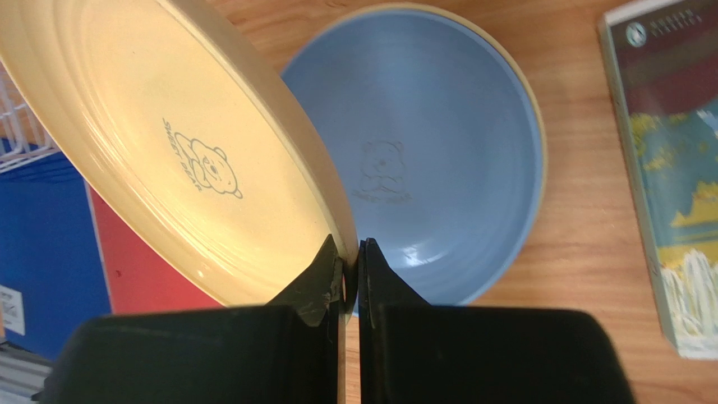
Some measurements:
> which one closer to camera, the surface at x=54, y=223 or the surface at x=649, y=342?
The surface at x=649, y=342
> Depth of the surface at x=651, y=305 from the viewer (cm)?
~22.3 cm
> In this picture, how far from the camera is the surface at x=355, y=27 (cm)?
~23.1 cm
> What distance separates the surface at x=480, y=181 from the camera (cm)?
~22.7 cm
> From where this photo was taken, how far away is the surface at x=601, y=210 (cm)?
~22.5 cm
